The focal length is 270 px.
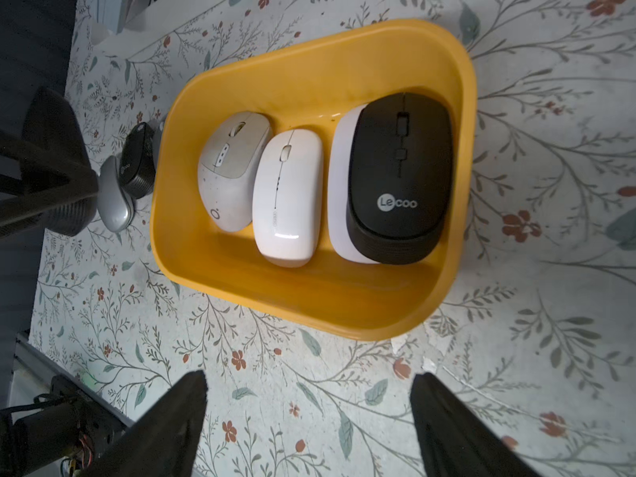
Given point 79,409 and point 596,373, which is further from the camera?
point 79,409

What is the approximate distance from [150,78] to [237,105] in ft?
0.790

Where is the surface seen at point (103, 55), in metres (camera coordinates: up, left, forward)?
(0.303, 0.383, 0.460)

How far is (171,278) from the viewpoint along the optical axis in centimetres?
21.8

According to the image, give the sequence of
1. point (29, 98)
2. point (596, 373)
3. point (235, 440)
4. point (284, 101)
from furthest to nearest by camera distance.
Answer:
point (29, 98) > point (235, 440) > point (284, 101) > point (596, 373)

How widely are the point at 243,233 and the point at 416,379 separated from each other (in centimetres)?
20.8

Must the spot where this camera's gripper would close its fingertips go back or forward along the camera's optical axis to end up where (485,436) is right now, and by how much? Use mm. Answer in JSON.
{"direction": "back", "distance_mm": 29}

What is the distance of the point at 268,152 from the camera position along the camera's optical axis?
0.229m

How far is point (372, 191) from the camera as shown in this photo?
15.6cm

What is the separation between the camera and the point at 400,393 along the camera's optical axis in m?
0.194

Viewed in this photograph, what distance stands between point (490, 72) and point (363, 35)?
96 millimetres

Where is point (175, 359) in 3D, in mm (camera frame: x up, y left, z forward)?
(-130, 164, 306)

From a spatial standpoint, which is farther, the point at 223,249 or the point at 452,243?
the point at 223,249

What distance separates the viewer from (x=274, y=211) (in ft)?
0.697

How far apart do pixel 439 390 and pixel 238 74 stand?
0.228 metres

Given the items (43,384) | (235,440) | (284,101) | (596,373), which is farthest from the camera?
(43,384)

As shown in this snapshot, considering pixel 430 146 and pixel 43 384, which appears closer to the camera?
pixel 430 146

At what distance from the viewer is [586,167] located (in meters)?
0.157

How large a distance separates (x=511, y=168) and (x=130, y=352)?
1.468 ft

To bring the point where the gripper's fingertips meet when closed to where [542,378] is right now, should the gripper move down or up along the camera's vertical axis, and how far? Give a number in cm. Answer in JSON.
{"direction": "down", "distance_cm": 2.7}

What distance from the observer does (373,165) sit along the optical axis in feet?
0.519

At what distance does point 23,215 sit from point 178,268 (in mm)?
101

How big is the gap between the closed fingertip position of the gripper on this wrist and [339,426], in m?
0.147

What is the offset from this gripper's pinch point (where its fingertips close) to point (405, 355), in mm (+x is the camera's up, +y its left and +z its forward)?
(-29, -64, 98)

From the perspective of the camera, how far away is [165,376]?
311 millimetres

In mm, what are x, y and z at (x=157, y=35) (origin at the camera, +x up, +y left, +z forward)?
(268, 228, 367)

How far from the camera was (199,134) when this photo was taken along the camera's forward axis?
0.255m
